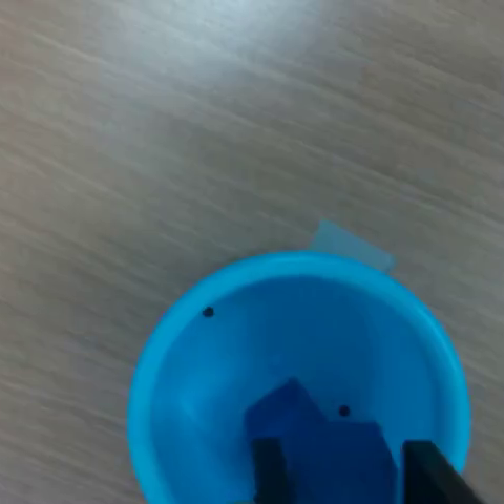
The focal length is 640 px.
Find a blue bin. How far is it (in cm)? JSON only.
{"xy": [326, 320], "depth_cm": 25.1}
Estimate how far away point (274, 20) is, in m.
0.245
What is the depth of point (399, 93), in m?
0.249
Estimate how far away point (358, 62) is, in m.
0.247
